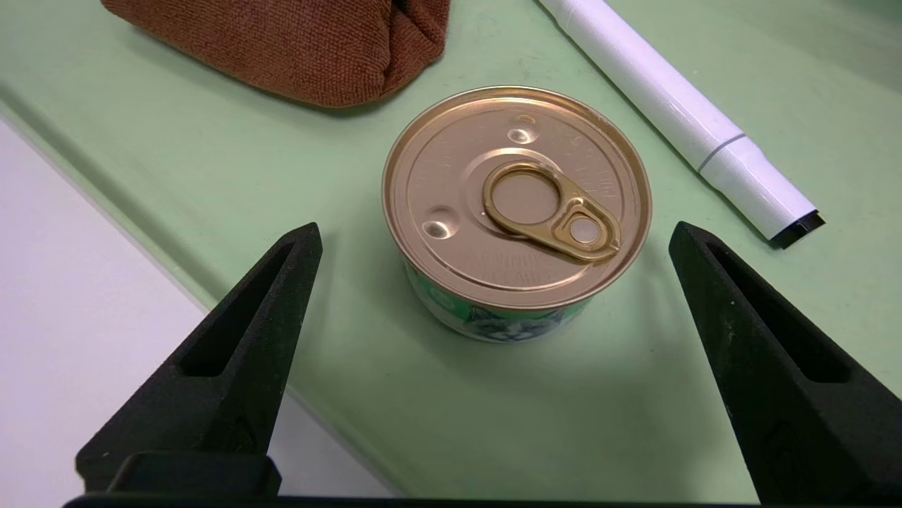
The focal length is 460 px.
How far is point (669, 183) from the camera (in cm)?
15.9
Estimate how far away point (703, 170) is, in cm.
15.4
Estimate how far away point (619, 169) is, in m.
0.12
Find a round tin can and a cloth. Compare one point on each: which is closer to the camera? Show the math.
Round tin can: at (518, 192), depth ≈ 11.5 cm
Cloth: at (327, 51), depth ≈ 14.4 cm
Comparison: 11.5 < 14.4
Closer to the camera: round tin can
